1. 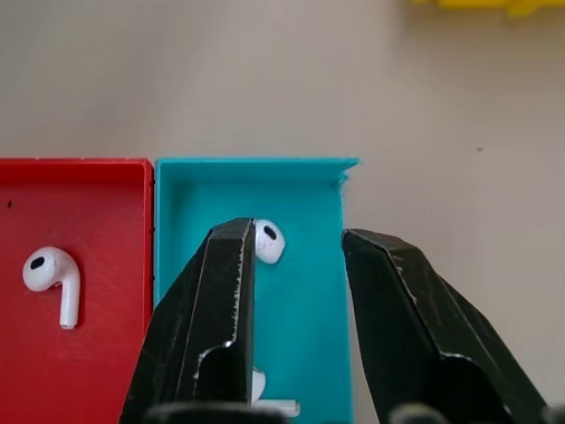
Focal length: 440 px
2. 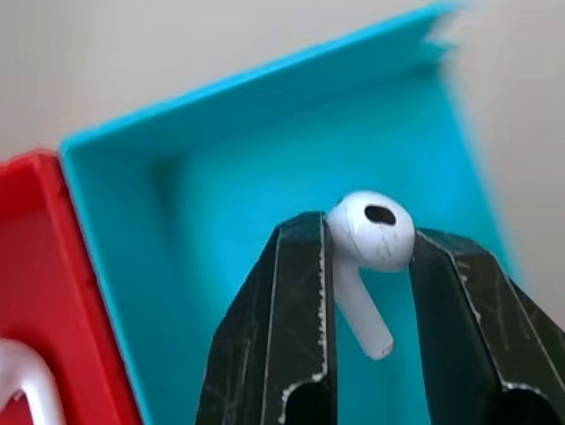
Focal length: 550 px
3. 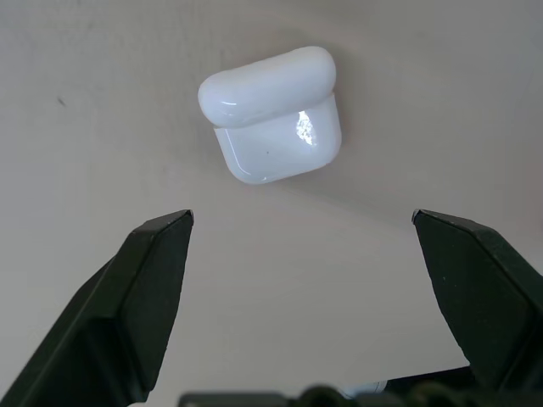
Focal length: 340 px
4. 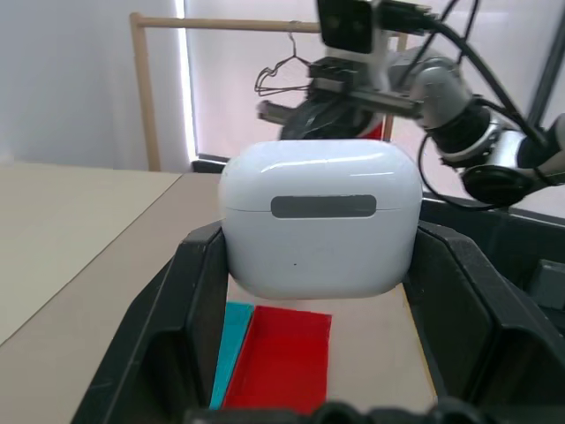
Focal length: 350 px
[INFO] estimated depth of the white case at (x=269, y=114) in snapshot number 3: 11.7 centimeters
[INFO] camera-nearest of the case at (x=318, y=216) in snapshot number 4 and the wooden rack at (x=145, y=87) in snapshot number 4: The case
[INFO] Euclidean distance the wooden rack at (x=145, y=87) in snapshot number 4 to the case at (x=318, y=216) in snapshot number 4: 106.1 centimeters
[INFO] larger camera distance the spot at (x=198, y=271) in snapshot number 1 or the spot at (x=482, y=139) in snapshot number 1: The spot at (x=482, y=139) in snapshot number 1
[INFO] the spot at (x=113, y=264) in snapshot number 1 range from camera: 16.1 centimeters
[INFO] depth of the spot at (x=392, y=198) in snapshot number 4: 8.2 centimeters
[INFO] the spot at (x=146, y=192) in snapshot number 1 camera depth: 15.1 centimeters
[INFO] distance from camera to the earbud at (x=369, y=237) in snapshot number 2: 9.4 centimeters
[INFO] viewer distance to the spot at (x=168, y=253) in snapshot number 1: 16.0 centimeters
